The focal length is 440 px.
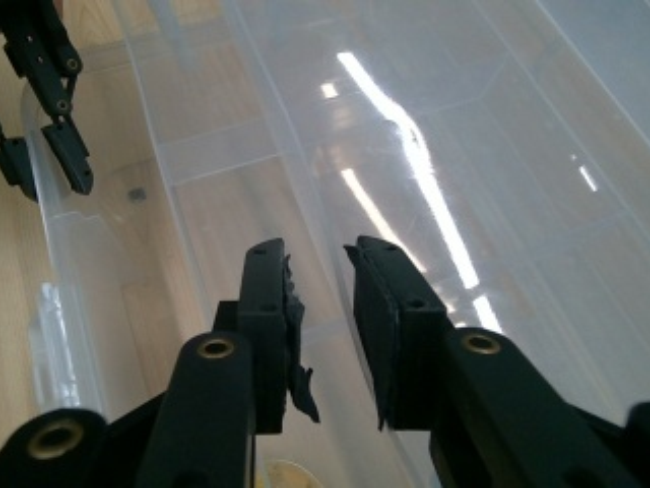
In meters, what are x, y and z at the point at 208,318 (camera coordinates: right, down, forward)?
(-0.073, 0.046, 0.269)

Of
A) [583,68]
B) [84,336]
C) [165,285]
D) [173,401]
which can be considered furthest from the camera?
[583,68]

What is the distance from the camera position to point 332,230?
12.79 inches

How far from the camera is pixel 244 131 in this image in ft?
1.158

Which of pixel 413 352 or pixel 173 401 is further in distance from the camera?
pixel 413 352

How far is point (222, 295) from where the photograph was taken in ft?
0.964

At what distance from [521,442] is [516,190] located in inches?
13.59

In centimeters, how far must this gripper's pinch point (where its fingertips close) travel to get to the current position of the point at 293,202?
22.4

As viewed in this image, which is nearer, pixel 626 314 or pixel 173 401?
pixel 173 401

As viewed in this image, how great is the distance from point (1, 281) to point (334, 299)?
8.88 inches

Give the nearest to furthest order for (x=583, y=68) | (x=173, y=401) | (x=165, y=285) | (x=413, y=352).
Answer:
(x=173, y=401) → (x=413, y=352) → (x=165, y=285) → (x=583, y=68)

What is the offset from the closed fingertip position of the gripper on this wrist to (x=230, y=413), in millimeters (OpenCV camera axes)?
(-10, 15, -58)

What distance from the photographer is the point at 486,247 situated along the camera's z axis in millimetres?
339

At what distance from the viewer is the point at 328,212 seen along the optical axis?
330 mm

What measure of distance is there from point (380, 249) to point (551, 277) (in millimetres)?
285

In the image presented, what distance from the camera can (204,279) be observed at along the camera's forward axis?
11.72 inches

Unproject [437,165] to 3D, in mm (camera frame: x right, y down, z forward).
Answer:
(89, -62, 362)

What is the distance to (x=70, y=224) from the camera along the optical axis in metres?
0.202

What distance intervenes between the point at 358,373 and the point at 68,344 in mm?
175

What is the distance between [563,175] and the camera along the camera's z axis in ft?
1.245

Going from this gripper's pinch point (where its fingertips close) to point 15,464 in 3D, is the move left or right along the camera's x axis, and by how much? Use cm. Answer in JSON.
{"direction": "left", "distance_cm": 3.4}

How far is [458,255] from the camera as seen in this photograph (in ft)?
1.087

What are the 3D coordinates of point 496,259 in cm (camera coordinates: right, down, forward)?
(12.5, 1.1, 33.6)

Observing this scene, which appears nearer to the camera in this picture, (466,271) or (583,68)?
(466,271)

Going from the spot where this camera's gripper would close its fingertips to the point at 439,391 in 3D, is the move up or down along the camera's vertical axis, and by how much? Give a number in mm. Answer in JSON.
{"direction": "down", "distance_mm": 18}

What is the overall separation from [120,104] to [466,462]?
369mm

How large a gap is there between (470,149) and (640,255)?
0.150 metres
